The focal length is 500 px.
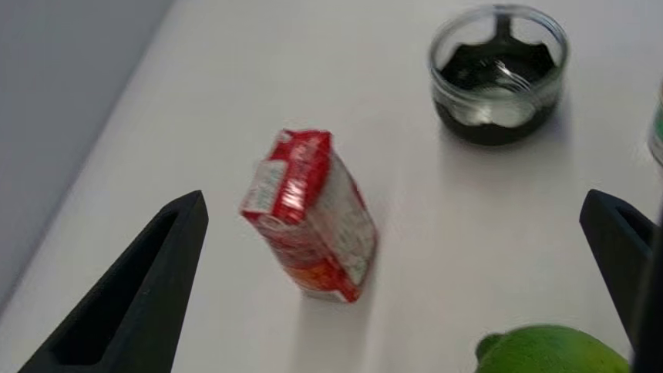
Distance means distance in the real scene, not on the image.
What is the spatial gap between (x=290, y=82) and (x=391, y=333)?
0.733 feet

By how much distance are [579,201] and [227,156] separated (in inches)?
9.36

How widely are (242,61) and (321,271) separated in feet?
0.818

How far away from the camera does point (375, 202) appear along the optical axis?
30.8cm

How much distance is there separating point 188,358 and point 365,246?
121 mm

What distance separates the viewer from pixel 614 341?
220mm

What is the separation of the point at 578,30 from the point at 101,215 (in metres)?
0.364

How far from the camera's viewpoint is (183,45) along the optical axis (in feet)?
1.557

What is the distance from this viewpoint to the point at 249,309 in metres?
0.290

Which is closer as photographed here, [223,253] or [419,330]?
[419,330]

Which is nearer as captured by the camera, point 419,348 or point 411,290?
point 419,348

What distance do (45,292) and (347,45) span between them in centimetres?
28.4

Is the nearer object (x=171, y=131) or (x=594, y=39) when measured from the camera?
(x=594, y=39)

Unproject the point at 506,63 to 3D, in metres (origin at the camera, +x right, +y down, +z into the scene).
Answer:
(0.108, -0.075, 0.306)

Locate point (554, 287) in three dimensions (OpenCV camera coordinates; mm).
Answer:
(114, 51, 244)

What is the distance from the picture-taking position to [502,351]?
0.182 meters

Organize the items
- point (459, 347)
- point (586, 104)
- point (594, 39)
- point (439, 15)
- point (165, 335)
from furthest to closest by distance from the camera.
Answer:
point (439, 15) → point (594, 39) → point (586, 104) → point (459, 347) → point (165, 335)

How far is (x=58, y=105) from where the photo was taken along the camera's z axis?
0.393 m

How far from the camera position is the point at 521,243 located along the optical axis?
0.263 m

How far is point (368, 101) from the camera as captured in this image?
1.187 ft

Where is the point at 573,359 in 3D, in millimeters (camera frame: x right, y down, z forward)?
(86, 61, 167)

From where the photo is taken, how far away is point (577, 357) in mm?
166

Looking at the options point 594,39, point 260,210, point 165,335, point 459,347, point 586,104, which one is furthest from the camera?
point 594,39
